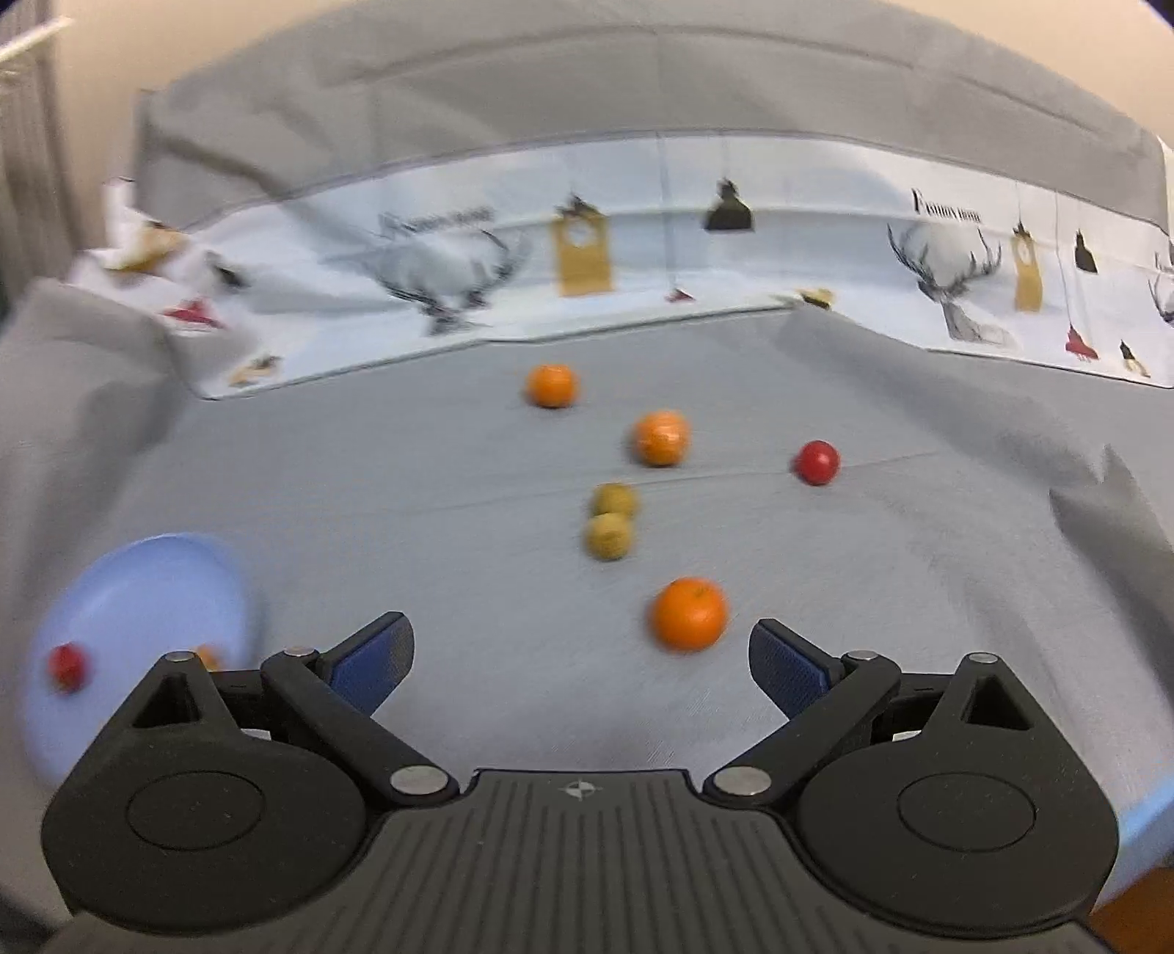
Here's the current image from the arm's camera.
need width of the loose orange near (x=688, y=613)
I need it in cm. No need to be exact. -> Approx. 4 centimeters.
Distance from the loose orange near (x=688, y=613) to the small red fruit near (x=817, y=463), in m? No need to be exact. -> Approx. 0.17 meters.
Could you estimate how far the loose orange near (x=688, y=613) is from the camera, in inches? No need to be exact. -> Approx. 10 inches.
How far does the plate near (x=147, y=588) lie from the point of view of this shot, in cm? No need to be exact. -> Approx. 29 centimeters.
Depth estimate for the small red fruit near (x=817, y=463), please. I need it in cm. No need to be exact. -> Approx. 36 centimeters.
